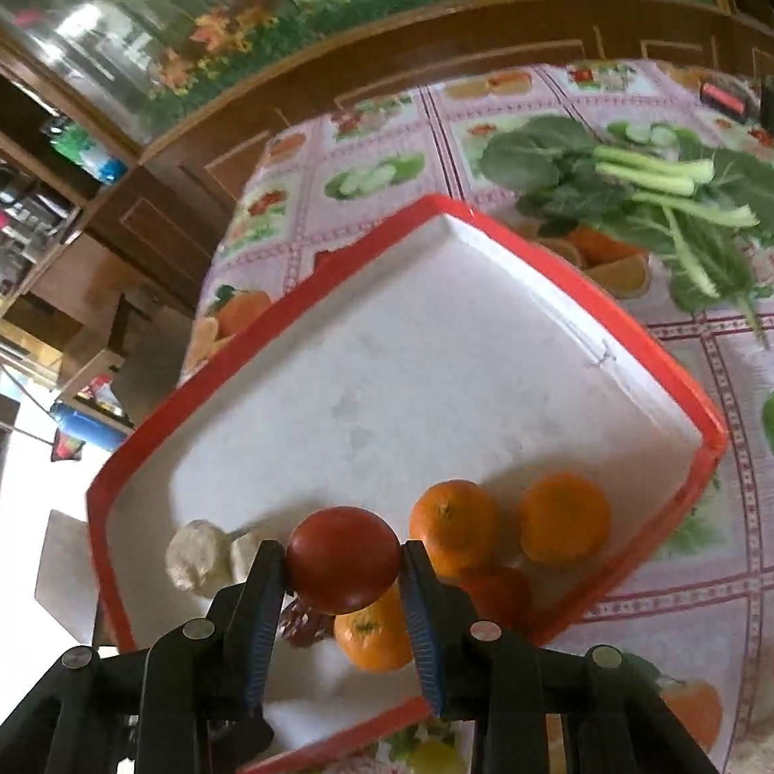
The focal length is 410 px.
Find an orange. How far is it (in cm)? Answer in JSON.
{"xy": [565, 518], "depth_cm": 12.1}
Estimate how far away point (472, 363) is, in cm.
18.7
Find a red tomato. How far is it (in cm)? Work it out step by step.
Location: (341, 560)
Endpoints: (301, 598), (381, 519)
Size in pixels = √((381 − 301)² + (598 − 519)²) = 112 px
Physical size ≈ 3.1 cm
Distance = focal length × physical size ÷ size in pixels = 410 × 3.1 ÷ 112 = 11.3 cm
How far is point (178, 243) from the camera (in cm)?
112.4
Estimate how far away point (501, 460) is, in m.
0.166
